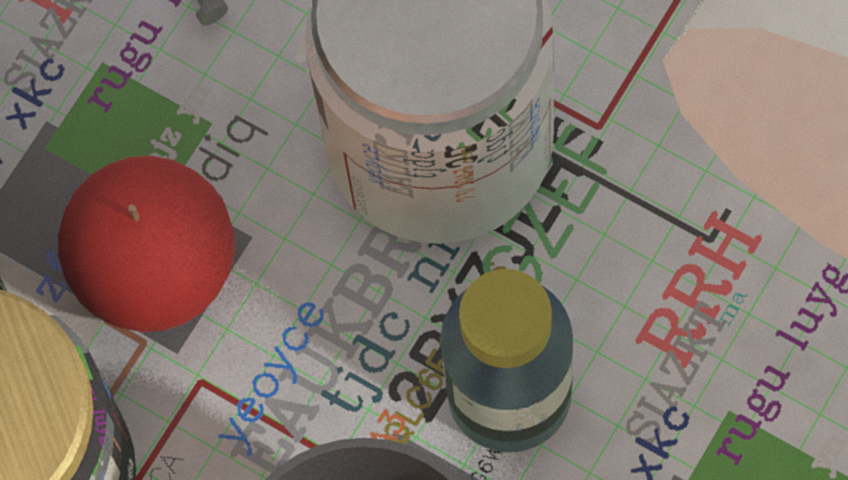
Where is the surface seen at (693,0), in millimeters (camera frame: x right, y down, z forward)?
(100, -89, 1117)

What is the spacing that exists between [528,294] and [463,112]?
0.207ft

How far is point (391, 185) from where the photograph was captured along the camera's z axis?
1034 millimetres

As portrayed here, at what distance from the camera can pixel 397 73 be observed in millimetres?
983

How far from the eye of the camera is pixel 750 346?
1.074 m

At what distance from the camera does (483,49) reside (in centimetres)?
98.4

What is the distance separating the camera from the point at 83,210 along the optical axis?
3.430 feet

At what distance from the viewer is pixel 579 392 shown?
107.1 cm

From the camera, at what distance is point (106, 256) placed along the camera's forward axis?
3.405 ft

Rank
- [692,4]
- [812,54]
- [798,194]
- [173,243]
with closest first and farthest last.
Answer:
1. [812,54]
2. [798,194]
3. [173,243]
4. [692,4]

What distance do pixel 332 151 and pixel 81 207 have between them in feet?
0.293

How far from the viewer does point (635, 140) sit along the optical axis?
1101mm

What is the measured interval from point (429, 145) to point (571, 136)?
12.0 cm

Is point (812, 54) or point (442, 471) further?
point (442, 471)

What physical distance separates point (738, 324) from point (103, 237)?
22.8 cm

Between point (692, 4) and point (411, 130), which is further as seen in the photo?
point (692, 4)

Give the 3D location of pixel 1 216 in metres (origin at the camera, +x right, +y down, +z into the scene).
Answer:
(-0.154, -0.009, 1.101)
